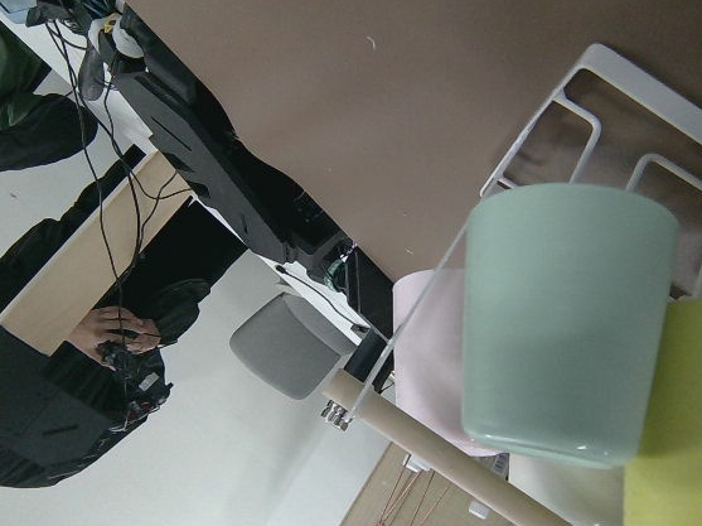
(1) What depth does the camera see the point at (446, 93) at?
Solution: 27.3 centimeters.
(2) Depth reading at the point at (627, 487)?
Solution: 18.8 centimeters.
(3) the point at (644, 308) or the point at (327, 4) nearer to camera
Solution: The point at (644, 308).
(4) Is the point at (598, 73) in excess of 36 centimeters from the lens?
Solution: No.
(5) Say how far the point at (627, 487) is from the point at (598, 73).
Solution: 14.2 centimeters.
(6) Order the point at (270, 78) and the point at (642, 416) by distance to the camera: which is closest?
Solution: The point at (642, 416).
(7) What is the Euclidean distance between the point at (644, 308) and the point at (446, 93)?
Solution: 14.5 centimeters.
